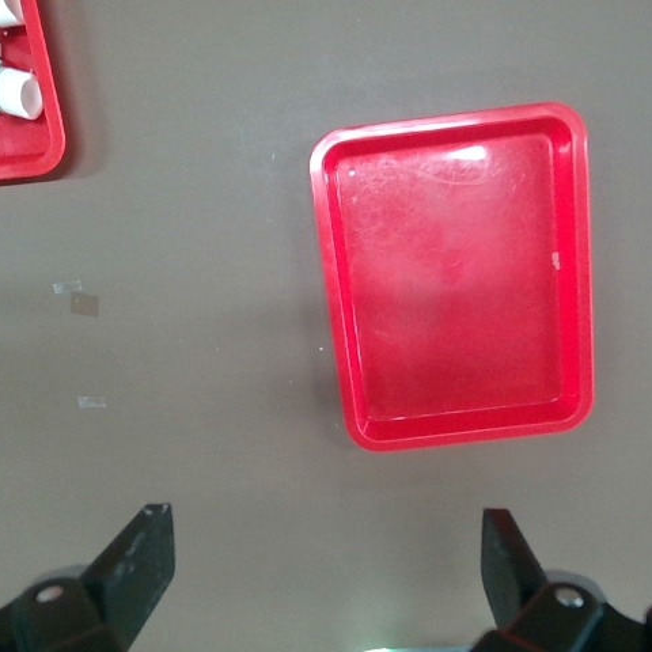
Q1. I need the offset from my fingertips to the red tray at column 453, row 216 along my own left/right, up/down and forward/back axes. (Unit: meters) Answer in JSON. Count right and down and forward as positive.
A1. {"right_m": 0.102, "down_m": -0.129, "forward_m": 0.389}

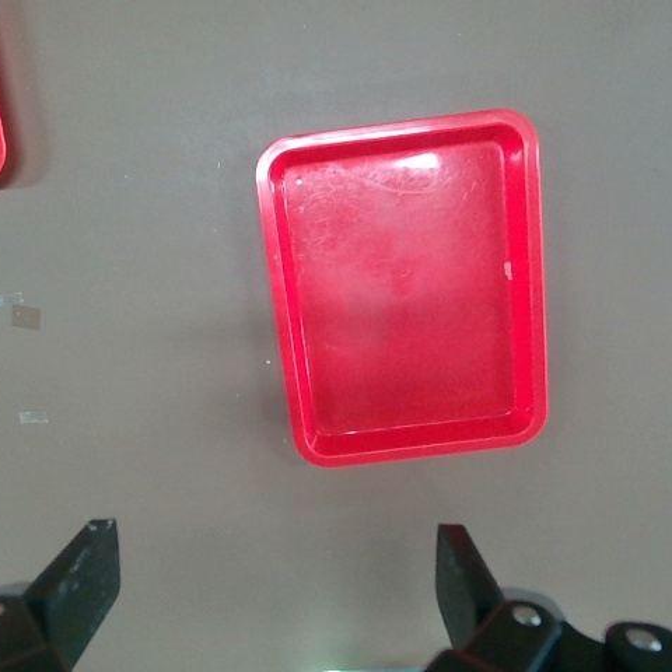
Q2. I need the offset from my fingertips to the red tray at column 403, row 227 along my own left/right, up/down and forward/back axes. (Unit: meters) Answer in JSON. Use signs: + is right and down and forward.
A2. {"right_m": 0.100, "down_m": -0.125, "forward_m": 0.393}

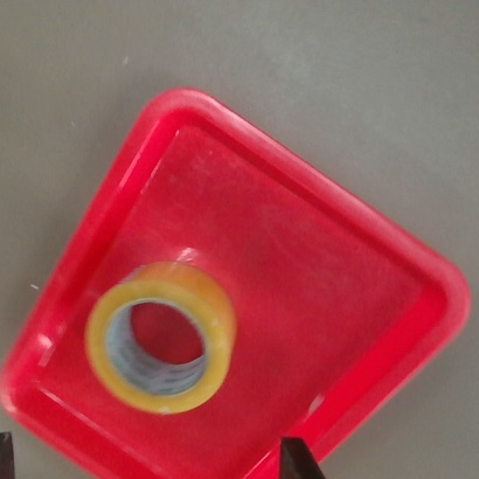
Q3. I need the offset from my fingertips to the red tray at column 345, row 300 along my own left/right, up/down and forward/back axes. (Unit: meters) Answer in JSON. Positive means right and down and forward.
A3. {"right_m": 0.138, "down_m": -0.025, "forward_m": 0.182}

